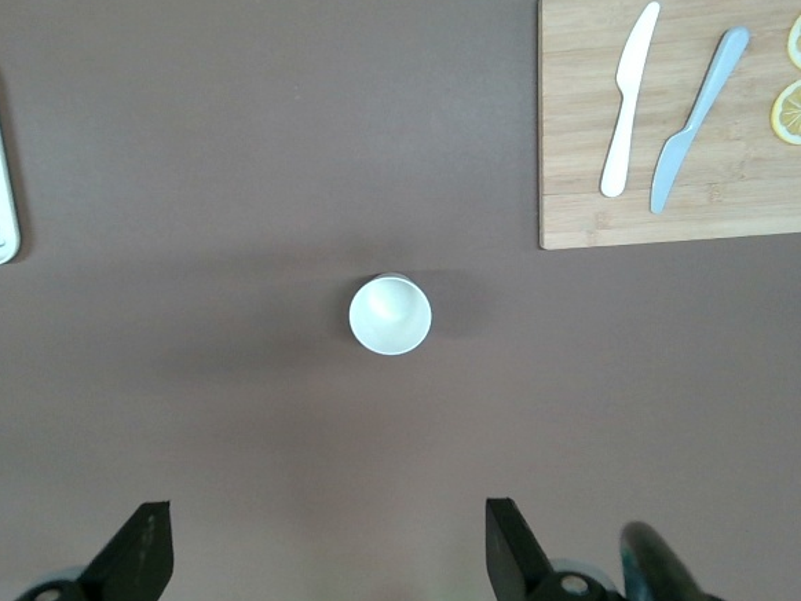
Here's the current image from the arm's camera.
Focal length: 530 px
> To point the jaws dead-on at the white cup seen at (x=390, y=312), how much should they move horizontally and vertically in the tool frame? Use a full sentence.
You point straight at the white cup seen at (x=390, y=312) after moving 0.042 metres right and 0.015 metres up.
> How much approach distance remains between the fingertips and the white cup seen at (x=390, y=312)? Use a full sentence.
In the pointing direction, the distance still to close between the jaws and the white cup seen at (x=390, y=312) is 0.403 metres.
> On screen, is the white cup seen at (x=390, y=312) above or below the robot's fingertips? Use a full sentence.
In the photo, the white cup seen at (x=390, y=312) is above the robot's fingertips.
